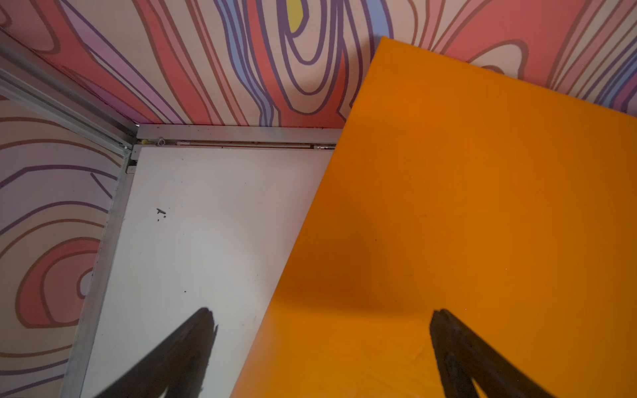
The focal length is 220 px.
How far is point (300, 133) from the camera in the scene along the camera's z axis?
298mm

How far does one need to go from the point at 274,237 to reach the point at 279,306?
0.433 feet

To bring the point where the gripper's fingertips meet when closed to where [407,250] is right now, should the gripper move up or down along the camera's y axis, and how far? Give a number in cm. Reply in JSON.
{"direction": "up", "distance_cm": 1.9}

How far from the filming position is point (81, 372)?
0.854 ft

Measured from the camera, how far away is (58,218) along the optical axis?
0.848 ft

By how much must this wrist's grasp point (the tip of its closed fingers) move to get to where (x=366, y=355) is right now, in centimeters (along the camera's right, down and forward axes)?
(2.5, 3.1, 2.6)

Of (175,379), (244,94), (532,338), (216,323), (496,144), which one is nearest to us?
(175,379)

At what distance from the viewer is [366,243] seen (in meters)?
0.137

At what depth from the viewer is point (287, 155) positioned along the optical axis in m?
0.281

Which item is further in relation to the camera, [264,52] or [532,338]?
[264,52]

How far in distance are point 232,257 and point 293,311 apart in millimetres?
150

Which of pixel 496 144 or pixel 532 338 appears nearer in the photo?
pixel 532 338

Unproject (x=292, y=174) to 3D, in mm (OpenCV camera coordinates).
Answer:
(-33, -24, 274)

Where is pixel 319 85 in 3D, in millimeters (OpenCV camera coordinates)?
(1, -114, 244)

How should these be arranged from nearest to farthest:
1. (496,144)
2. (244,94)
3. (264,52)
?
(496,144)
(264,52)
(244,94)

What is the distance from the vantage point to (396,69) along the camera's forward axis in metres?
0.178

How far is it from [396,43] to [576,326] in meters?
0.215

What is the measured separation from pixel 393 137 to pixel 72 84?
349mm

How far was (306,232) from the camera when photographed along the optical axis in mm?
139

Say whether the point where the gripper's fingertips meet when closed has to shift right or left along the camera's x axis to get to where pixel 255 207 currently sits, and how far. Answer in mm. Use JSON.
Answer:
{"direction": "left", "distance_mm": 76}

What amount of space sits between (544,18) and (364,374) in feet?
0.900

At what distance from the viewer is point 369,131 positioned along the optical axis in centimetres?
16.0

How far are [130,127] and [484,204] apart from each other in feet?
1.384

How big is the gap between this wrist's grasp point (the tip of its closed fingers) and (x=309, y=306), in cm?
3.4

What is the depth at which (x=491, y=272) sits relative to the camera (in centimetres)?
13.4

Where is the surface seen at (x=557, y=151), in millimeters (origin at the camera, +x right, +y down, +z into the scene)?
(178, -31, 165)

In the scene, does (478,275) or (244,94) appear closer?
(478,275)
